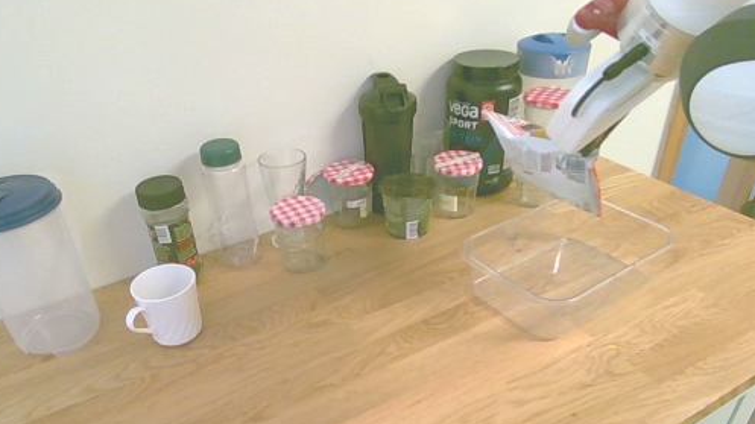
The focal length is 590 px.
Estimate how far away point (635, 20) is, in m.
0.472
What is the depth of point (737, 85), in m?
0.349
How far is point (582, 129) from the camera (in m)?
0.510
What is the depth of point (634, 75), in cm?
49.2
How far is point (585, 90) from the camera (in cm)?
49.2
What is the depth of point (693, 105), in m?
0.380
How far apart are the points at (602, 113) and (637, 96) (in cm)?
6.7
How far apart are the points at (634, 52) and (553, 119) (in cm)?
7.9
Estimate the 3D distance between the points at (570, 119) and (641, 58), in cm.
6.9
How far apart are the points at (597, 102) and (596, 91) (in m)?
0.013
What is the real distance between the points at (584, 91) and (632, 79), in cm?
4.0
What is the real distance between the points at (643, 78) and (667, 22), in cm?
5.0
